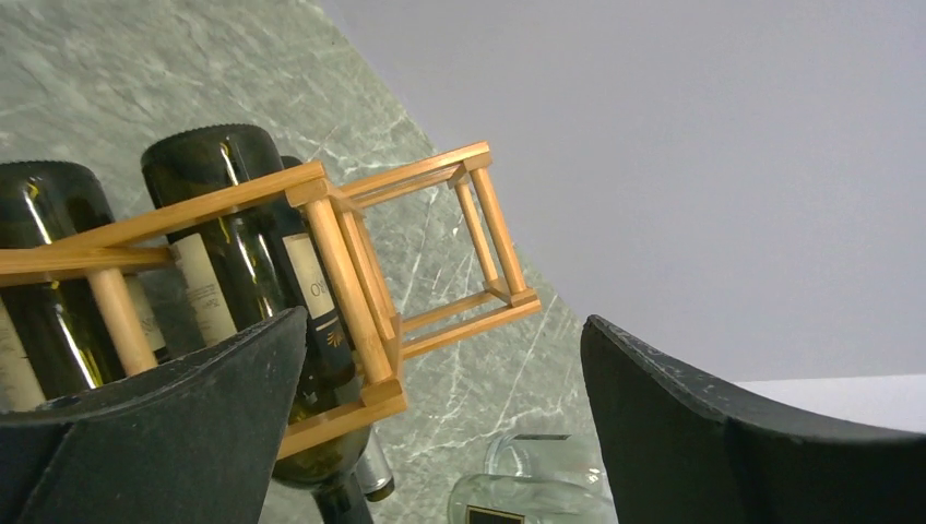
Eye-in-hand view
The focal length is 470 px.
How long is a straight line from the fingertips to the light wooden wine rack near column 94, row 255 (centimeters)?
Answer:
16.6cm
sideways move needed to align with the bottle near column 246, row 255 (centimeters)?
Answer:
11.1cm left
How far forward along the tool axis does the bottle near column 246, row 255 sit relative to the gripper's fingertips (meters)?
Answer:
0.082m
